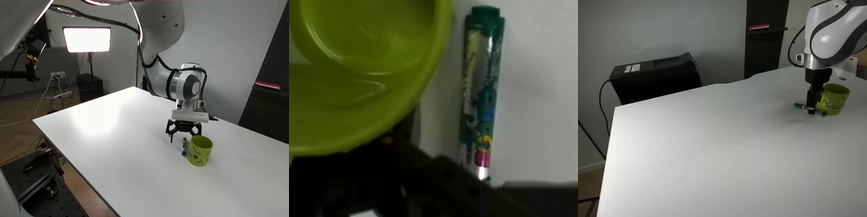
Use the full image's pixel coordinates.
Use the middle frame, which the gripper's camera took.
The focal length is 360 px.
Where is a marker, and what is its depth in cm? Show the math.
Position in the image: (481, 90)
Endpoints: (462, 91), (496, 94)
Apparent span = √((496 - 462)² + (94 - 91)²) = 34 px
Actual span ≈ 1.7 cm
Distance = focal length · actual span / apparent span = 360 · 1.7 / 34 = 18.0 cm
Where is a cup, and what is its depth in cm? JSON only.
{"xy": [370, 6], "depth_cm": 18.3}
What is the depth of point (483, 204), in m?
0.080
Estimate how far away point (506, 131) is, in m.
0.196
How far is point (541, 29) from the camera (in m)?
0.187
